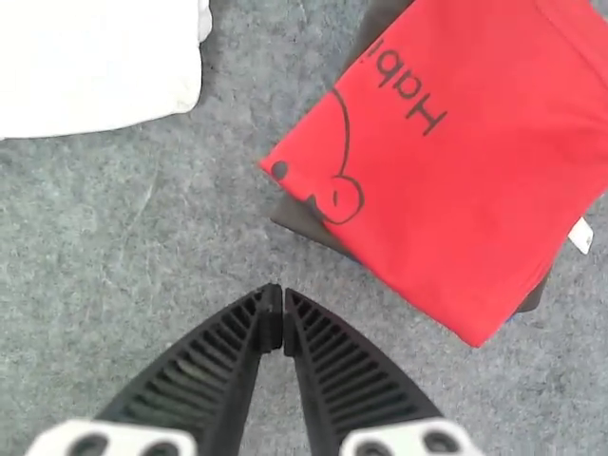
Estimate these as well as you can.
Tell me the distance from the viewpoint to pixel (318, 66).
A. 0.429 m
B. 0.270 m
B
What's the z-distance of pixel (408, 294) from the camera?
A. 0.144 m
B. 0.216 m
B
I want to know how far pixel (585, 42) is from the camera.
A. 0.209 m
B. 0.118 m
C. 0.066 m
A
